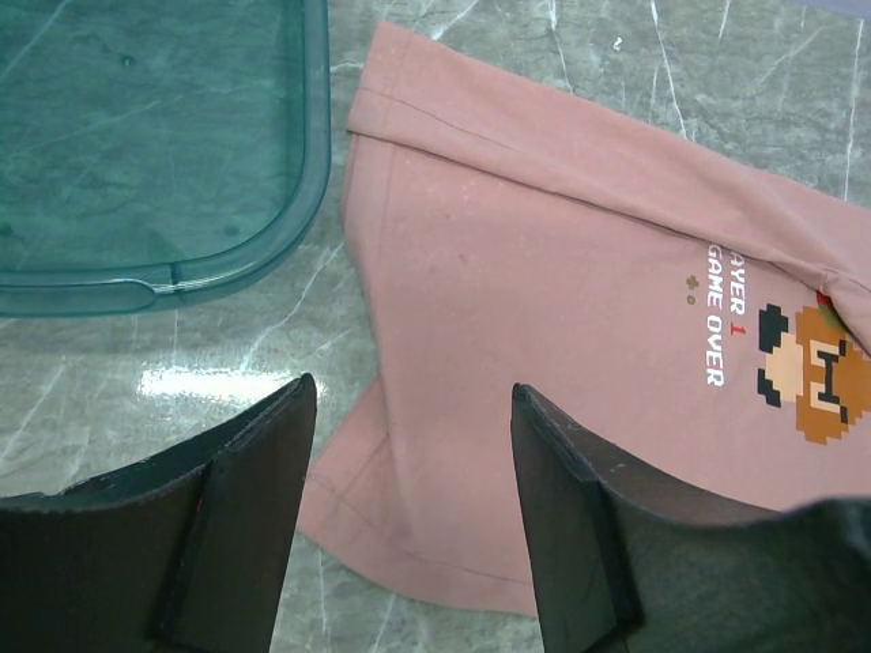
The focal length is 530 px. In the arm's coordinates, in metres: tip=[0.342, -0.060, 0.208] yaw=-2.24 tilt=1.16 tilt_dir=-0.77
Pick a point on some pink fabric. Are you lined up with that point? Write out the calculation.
Pink fabric: at (542, 241)
Spot straight below the gripper: (351, 435)
Offset right in the image ~ 0.129 m
Offset up in the image ~ 0.143 m
Image right, in the arm's axes = (cos(yaw), sin(yaw)) = (cos(-2.24), sin(-2.24)) = (-0.620, -0.784)
Image up, in the arm's axes = (-sin(yaw), cos(yaw)) = (0.784, -0.620)
Move = offset right * image right + offset up * image up = 0.129 * (-0.620, -0.784) + 0.143 * (0.784, -0.620) = (0.032, -0.190) m
Goal = tip + move = (0.342, -0.060) + (0.032, -0.190) = (0.374, -0.250) m
Distance to move = sqrt(0.032**2 + (-0.190)**2) = 0.193 m
Lined up (within 0.02 m)? 0.193 >= 0.02, so no
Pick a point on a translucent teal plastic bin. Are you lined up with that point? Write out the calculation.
Translucent teal plastic bin: at (165, 123)
Spot straight below the gripper: (351, 435)
Offset right in the image ~ -0.134 m
Offset up in the image ~ 0.196 m
Image right, in the arm's axes = (cos(yaw), sin(yaw)) = (cos(-2.24), sin(-2.24)) = (-0.620, -0.784)
Image up, in the arm's axes = (-sin(yaw), cos(yaw)) = (0.784, -0.620)
Move = offset right * image right + offset up * image up = -0.134 * (-0.620, -0.784) + 0.196 * (0.784, -0.620) = (0.237, -0.016) m
Goal = tip + move = (0.342, -0.060) + (0.237, -0.016) = (0.579, -0.076) m
Distance to move = sqrt(0.237**2 + (-0.016)**2) = 0.238 m
Lined up (within 0.02 m)? 0.238 >= 0.02, so no
